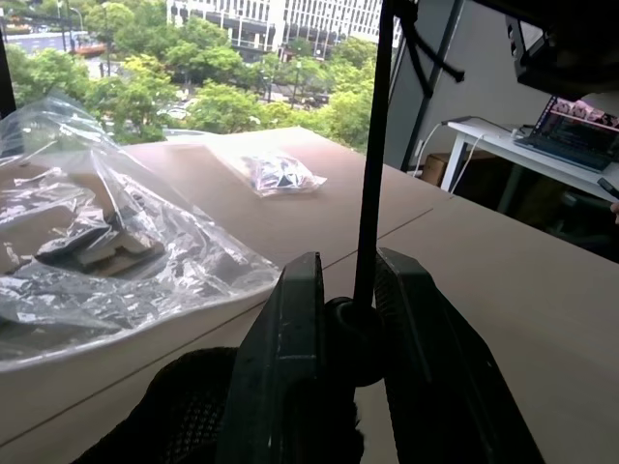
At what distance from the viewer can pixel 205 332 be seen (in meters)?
0.253

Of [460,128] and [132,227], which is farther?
[460,128]

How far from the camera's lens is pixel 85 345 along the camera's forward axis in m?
0.219

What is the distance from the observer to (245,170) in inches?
20.89

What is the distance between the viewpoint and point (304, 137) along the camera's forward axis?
75.1 centimetres

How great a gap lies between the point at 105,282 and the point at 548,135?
148.3cm

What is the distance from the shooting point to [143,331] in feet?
0.787

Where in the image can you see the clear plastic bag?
(107,251)

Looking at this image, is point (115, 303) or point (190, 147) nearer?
point (115, 303)

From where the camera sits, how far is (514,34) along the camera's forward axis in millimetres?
141

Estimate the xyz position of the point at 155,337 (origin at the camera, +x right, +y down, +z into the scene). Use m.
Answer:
(-0.097, 0.065, 0.238)

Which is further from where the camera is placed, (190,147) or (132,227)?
(190,147)

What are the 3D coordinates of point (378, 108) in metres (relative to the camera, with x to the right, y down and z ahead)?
(0.016, -0.030, 0.090)

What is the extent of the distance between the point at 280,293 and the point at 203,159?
20.03 inches

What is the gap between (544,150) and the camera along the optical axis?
1.200 metres

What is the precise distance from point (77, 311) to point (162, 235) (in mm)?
106

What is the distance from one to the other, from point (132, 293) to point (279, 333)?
228 millimetres

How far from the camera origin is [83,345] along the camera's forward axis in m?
0.219
